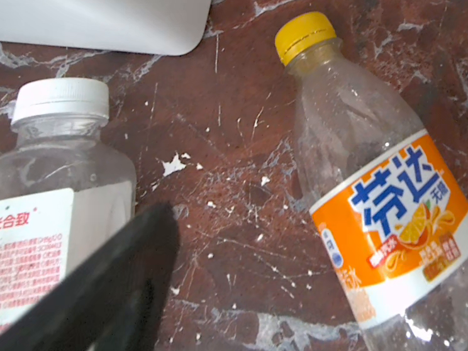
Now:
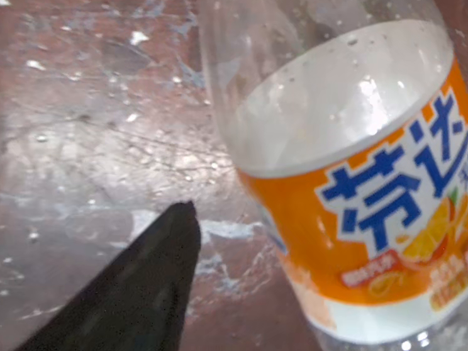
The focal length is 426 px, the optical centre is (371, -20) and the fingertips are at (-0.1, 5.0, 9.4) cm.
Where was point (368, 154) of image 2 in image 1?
[371, 173]
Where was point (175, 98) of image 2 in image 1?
[284, 220]
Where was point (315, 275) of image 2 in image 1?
[357, 269]
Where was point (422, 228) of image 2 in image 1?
[409, 221]
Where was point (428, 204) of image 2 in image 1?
[410, 205]
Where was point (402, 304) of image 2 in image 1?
[406, 275]
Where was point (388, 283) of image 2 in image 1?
[395, 260]
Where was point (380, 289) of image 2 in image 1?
[392, 265]
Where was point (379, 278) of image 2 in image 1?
[390, 257]
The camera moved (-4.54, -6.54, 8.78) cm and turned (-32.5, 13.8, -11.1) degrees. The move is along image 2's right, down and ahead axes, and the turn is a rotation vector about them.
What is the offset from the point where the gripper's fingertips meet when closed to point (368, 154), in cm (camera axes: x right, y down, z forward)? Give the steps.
Match in image 1: (371, 173)
Lens distortion: small
Without the rotation = (371, 173) rotated by (32.5, -13.8, 11.1) degrees = (256, -92)
Parallax in y = -92 - 154 = -246 px
Pixels from centre = -92 - (-20) = -72 px
Depth = (focal length · move down - pixels from centre · move ahead) / parallax = (426 · (-6.54) - (-72) · 8.78) / (-246) = (-2786.04 - (-632.16)) / (-246) = -2153.88 / (-246) = 8.8 cm
Right of the camera ≈ -0.1 cm
Down from the camera ≈ 3.3 cm
From the fingertips = (right, down, depth) - fingertips = (-0.1, 3.3, 8.8) - (-0.1, 5.0, 9.4) = (0.0, -1.7, -0.6) cm
Would closing now pinch that exact spot? no
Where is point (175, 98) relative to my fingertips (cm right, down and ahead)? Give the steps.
Match in image 1: (284, 220)
Lens distortion: small, but non-square pixels can throw off triangulation
Estimated depth ≈ 13.6 cm
Right of the camera ≈ -6.3 cm
Down from the camera ≈ 3.5 cm
From the fingertips = (right, down, depth) - fingertips = (-6.3, 3.5, 13.6) - (-0.1, 5.0, 9.4) = (-6.2, -1.5, 4.2) cm
Would closing now pinch that exact spot? no
